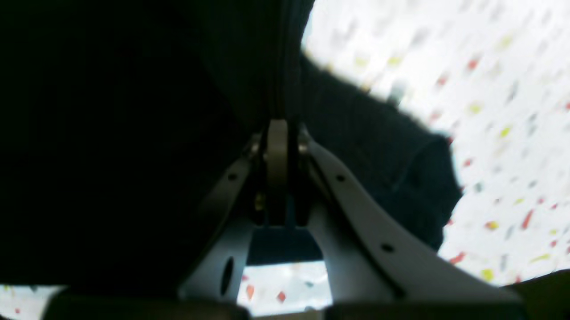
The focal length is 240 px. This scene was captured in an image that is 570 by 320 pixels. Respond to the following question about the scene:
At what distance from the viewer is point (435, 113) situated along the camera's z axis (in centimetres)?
18.2

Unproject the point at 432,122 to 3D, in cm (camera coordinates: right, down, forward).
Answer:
(11.1, -2.9, 18.4)

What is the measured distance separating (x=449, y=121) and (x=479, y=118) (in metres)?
0.023

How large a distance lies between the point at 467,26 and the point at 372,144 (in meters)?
0.109

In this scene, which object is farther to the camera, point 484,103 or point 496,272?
point 496,272

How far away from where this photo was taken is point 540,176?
0.655 ft

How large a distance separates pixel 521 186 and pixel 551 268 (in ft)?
0.328

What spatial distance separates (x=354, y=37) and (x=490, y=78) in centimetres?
10.7

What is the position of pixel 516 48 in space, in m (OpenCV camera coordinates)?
(0.166, -0.081, 0.173)

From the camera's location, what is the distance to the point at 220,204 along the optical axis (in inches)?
2.85

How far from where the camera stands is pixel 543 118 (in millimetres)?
187

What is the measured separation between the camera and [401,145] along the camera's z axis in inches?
6.27

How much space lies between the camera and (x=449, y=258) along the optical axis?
8.39 inches

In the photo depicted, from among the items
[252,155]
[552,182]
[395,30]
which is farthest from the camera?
[552,182]

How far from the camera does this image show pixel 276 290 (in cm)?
21.2

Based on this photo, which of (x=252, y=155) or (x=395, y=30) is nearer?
(x=252, y=155)

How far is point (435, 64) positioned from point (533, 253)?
0.653 feet

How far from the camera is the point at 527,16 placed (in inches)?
6.63

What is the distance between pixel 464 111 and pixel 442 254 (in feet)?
0.400

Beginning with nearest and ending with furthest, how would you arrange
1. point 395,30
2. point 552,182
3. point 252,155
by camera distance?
point 252,155 < point 395,30 < point 552,182

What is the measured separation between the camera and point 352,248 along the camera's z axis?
6.4 cm

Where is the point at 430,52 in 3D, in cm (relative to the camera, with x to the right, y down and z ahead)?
(10.2, -7.6, 17.1)

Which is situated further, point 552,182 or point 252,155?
point 552,182
